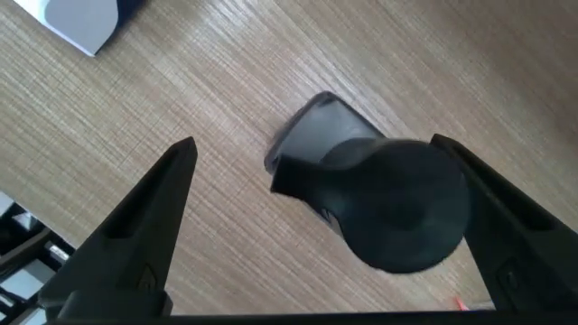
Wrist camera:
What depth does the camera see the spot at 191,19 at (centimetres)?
Approx. 18.4 centimetres.

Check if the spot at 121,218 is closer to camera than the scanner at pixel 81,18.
Yes.

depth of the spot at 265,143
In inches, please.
Approx. 7.5 inches.

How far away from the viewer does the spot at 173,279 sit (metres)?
Approx. 0.198 metres.

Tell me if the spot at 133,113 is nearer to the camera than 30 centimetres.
Yes.

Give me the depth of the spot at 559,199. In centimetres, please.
Approx. 21.2 centimetres.

